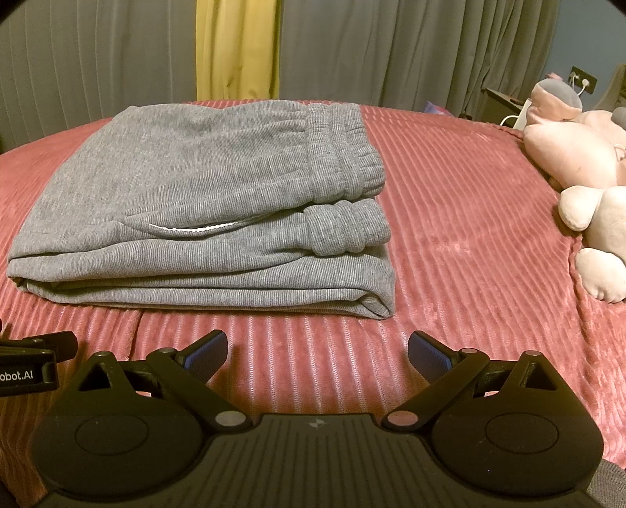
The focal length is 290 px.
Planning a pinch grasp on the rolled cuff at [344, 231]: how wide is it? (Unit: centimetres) Looks like 3.3 cm.
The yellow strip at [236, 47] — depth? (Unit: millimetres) 824 mm or so.
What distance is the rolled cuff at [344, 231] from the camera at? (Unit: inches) 6.7 in.
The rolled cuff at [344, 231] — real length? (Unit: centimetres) I'd put the rolled cuff at [344, 231] at 4.8 cm.
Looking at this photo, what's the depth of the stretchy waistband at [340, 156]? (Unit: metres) The camera is 0.184 m from the stretchy waistband at [340, 156].
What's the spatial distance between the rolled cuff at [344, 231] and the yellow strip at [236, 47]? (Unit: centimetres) About 108.7 cm.
